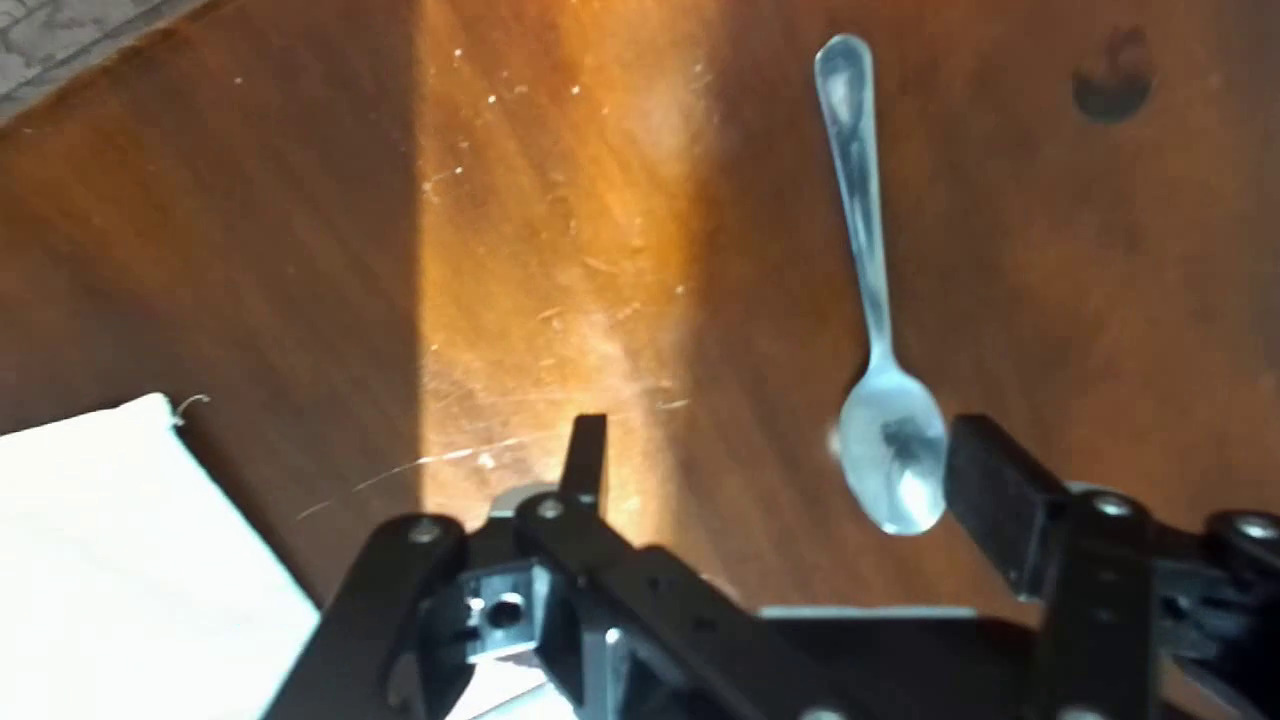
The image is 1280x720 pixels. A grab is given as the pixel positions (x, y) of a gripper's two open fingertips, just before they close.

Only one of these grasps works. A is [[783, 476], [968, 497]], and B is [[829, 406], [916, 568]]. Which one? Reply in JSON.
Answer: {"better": "A", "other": "slips"}

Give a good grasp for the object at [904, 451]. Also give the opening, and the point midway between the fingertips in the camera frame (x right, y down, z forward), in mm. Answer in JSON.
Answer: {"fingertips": [[786, 485], [972, 487]], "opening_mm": 55, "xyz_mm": [69, 36, 216]}

